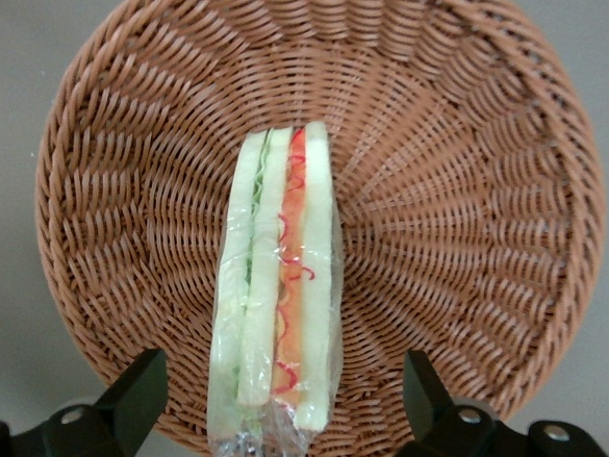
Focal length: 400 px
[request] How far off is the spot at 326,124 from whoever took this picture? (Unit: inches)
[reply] It's roughly 9.3 inches from the lens.
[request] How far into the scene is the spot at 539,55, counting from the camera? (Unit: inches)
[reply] Somewhere near 6.9 inches.
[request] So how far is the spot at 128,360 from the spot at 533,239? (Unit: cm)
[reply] 24.6 centimetres
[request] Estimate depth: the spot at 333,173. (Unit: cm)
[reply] Depth: 24.0 centimetres.
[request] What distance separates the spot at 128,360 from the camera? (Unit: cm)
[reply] Its depth is about 24.9 centimetres.
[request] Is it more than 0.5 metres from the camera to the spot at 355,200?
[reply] no
